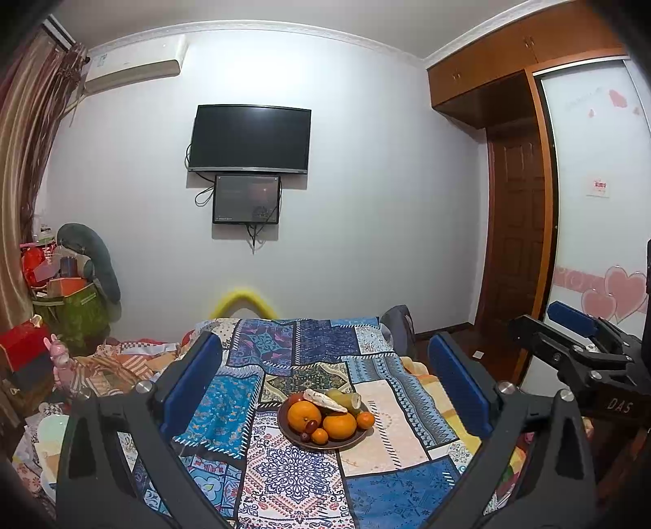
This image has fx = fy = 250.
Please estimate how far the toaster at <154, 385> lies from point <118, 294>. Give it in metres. not found
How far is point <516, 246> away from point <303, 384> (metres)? 2.039
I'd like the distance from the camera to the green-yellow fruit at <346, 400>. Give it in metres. 0.436
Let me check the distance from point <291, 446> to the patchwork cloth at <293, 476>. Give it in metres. 0.076
